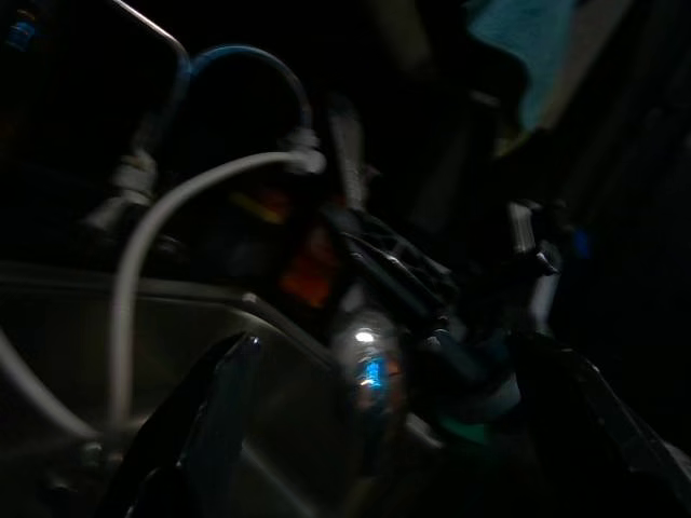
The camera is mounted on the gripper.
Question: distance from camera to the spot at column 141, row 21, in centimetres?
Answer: approx. 34.0 centimetres

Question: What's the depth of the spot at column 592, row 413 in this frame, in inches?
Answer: approx. 2.8 inches

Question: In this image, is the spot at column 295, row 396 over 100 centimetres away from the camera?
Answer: no

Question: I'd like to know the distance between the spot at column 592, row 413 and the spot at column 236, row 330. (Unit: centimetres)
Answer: approx. 64.1 centimetres

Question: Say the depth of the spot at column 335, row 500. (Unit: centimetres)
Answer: approx. 61.8 centimetres

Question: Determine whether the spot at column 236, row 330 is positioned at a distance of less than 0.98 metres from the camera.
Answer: yes

